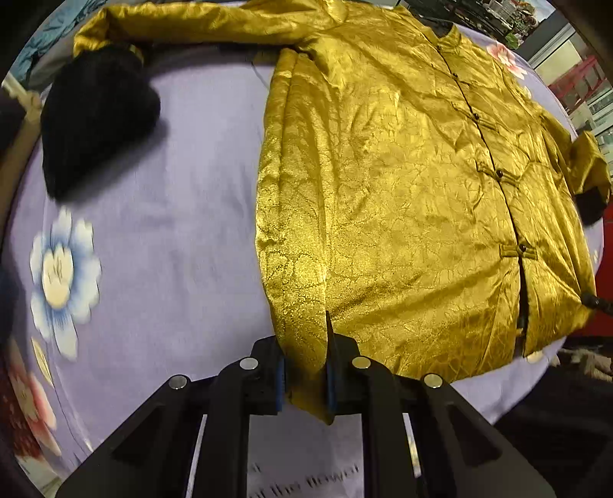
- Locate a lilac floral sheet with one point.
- 172,230
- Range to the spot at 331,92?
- approximately 6.5 in
